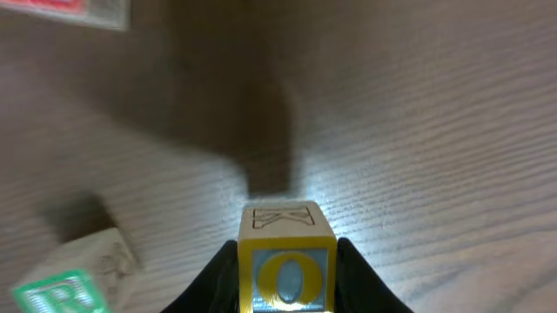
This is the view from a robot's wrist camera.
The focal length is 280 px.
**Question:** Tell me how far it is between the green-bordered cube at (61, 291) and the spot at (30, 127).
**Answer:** about 2.8 inches

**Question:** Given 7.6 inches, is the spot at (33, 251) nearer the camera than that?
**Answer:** yes

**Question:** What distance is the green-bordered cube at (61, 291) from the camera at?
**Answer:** about 4.3 inches

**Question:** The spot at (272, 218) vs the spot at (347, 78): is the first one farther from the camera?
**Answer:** no

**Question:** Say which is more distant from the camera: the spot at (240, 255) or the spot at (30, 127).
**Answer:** the spot at (30, 127)

